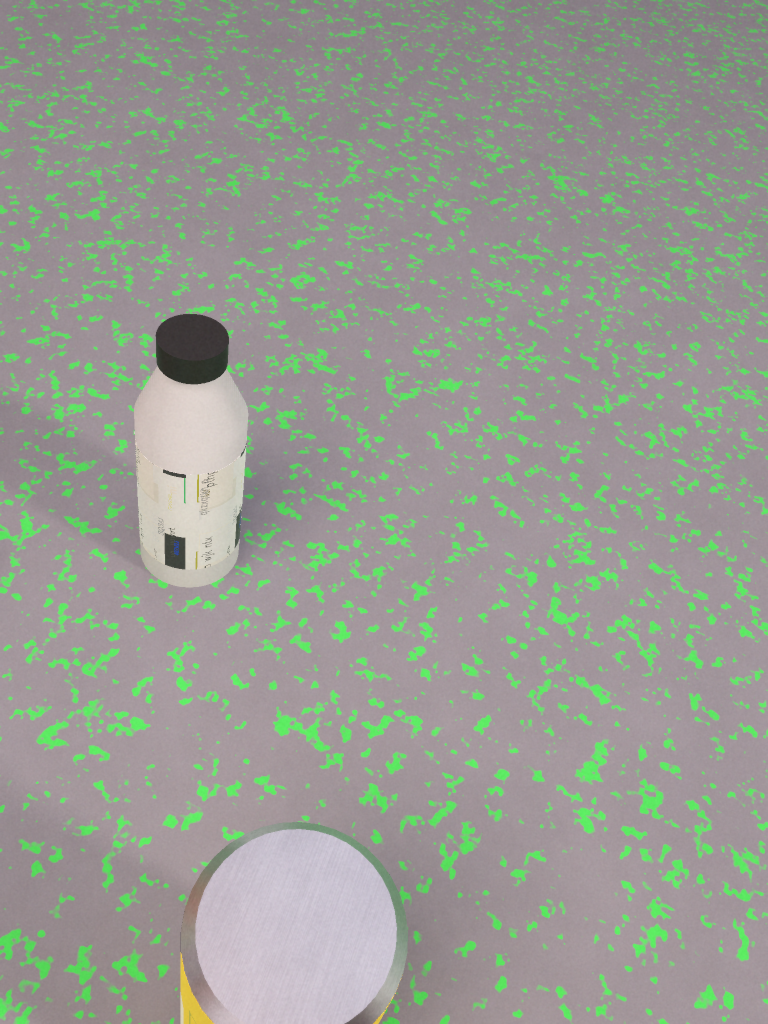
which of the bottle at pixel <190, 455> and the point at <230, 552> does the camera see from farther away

the point at <230, 552>

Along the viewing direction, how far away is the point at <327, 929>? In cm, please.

28.8 centimeters

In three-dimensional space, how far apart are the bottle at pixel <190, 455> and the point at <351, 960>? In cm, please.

22.6 centimeters

